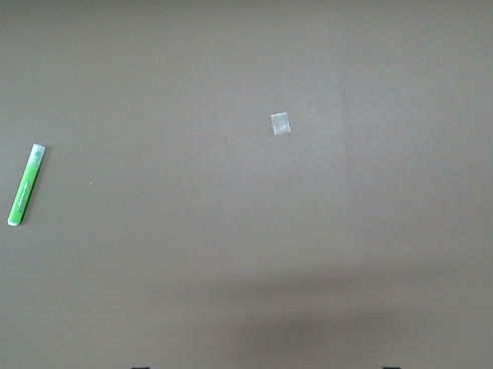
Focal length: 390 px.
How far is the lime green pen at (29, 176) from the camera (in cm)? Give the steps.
Real size ≈ 13.0 cm
Edge pixels: (13, 225), (40, 145)
Apparent size = √((40 − 13)² + (225 − 145)²) = 84 px
Depth = focal length × real size ÷ apparent size = 390 × 13.0 ÷ 84 = 60.4 cm
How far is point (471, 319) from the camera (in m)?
0.571
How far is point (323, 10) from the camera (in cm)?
53.0
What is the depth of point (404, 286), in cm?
57.0
